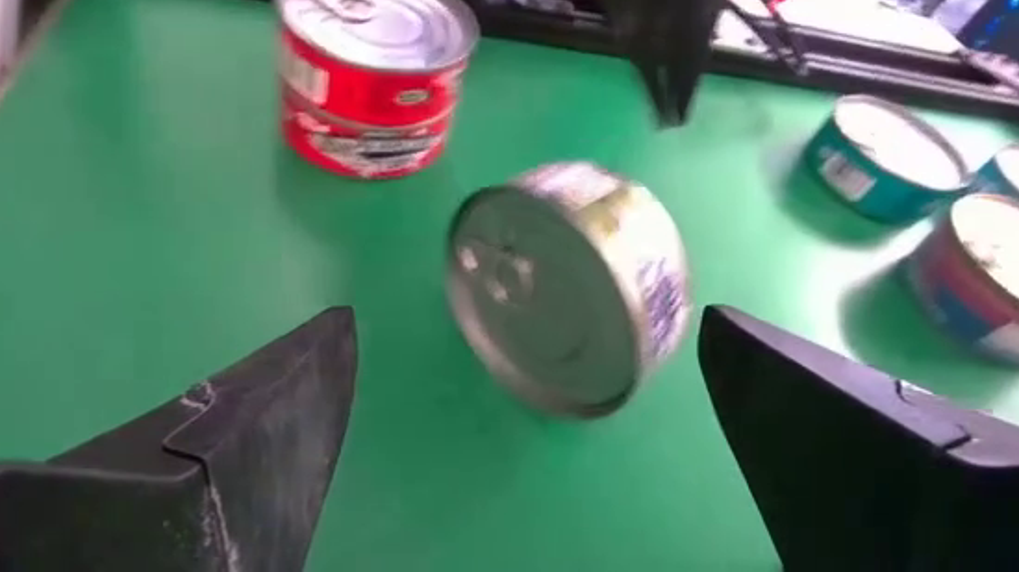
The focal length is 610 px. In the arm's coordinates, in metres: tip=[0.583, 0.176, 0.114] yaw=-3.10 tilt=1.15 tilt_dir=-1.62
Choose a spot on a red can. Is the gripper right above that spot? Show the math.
Red can: at (371, 63)
Going straight down, the gripper lands at: (443, 542)
Offset right in the image ≈ -0.048 m
Offset up in the image ≈ 0.150 m
Image right, in the arm's axes = (cos(yaw), sin(yaw)) = (cos(-3.10), sin(-3.10)) = (-0.999, -0.042)
Image up, in the arm's axes = (-sin(yaw), cos(yaw)) = (0.042, -0.999)
Move = offset right * image right + offset up * image up = -0.048 * (-0.999, -0.042) + 0.150 * (0.042, -0.999) = (0.054, -0.148) m
Goal = tip + move = (0.583, 0.176) + (0.054, -0.148) = (0.637, 0.028) m
Distance to move = sqrt(0.054^2 + (-0.148)^2) = 0.158 m
Lined up (within 0.02 m)? 0.158 >= 0.02, so no
